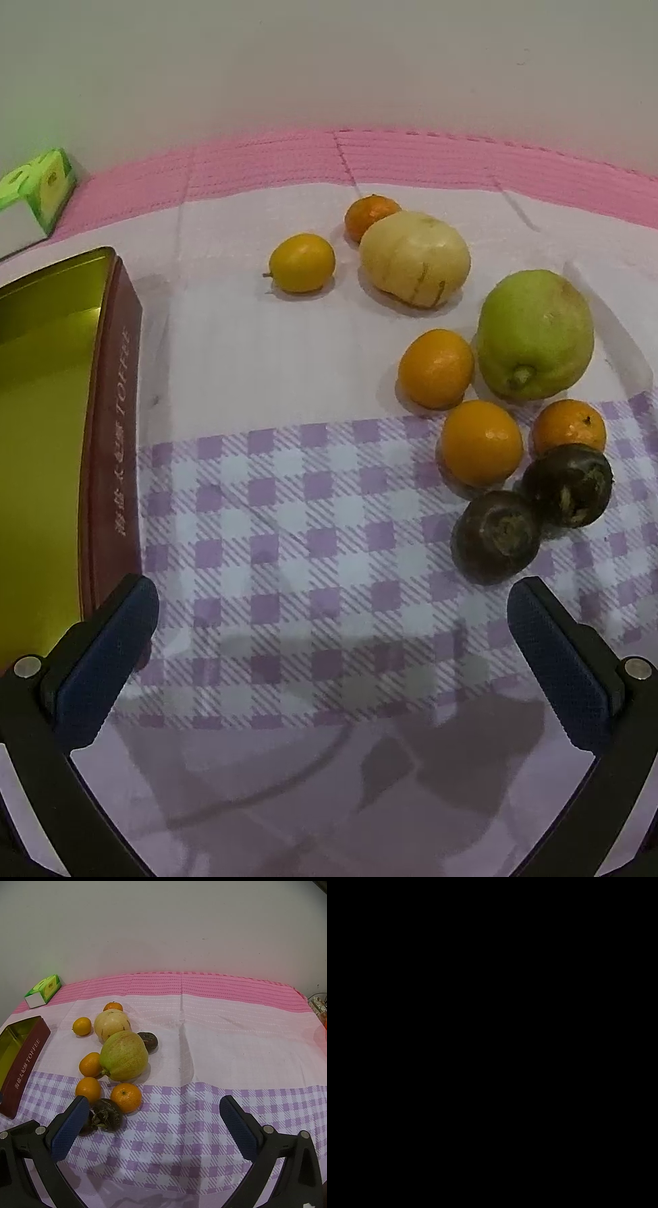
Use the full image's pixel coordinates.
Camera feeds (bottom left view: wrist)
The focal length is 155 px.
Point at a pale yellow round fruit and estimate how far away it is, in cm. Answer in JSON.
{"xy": [112, 1023], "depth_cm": 23.9}
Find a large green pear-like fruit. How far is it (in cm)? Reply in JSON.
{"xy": [124, 1056], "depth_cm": 17.6}
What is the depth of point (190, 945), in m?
0.372
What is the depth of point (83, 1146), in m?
0.155
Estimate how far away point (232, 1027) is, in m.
0.268
